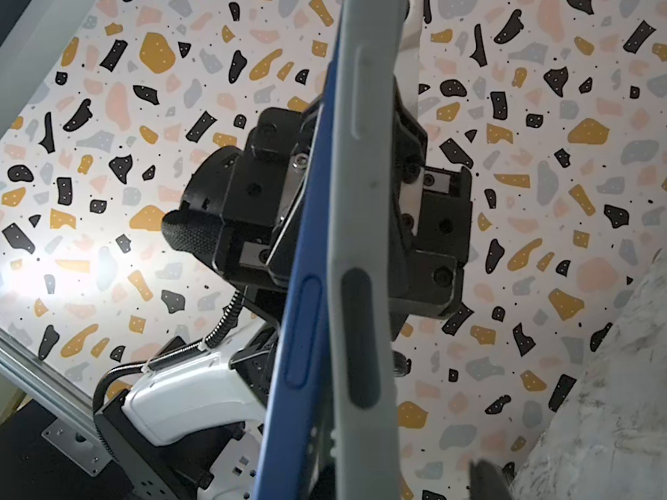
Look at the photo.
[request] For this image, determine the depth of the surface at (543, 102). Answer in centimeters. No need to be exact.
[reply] It's about 74 cm away.
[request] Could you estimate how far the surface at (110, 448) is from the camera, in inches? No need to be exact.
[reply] Estimated at 19 in.
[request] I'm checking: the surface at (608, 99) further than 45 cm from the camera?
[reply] yes
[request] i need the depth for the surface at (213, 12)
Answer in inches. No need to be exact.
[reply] I'd estimate 33 in.
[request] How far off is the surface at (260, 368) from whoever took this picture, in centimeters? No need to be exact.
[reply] Estimated at 34 cm.
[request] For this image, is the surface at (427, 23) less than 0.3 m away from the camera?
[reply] no
